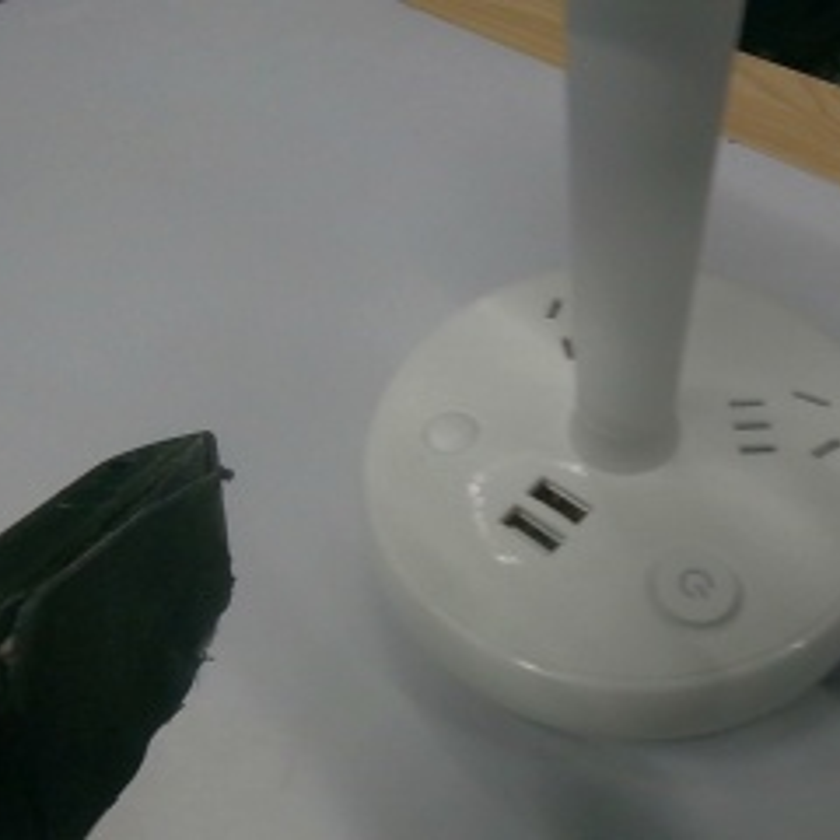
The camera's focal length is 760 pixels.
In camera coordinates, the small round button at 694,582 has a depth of 14.3 centimetres.
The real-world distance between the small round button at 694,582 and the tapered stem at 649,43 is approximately 9.3 centimetres.
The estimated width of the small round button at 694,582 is 1.6 centimetres.
